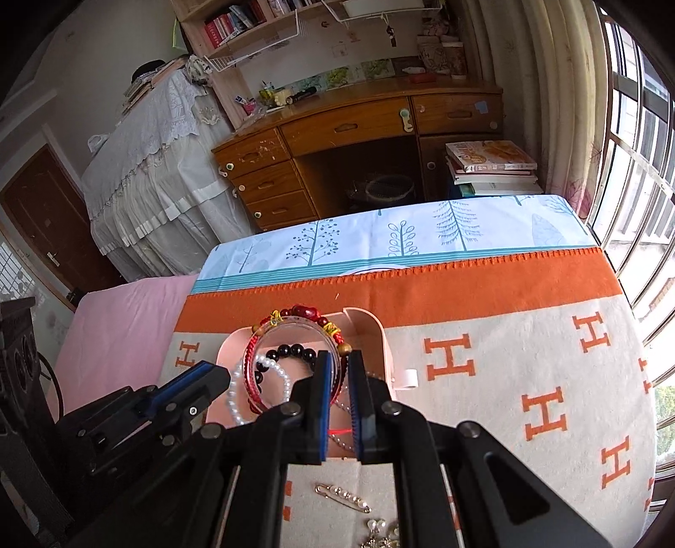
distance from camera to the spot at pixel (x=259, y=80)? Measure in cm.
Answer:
roughly 102.1 cm
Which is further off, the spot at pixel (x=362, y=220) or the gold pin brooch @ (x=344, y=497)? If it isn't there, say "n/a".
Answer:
the spot at pixel (x=362, y=220)
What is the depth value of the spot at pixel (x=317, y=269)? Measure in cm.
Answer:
roughly 34.7 cm
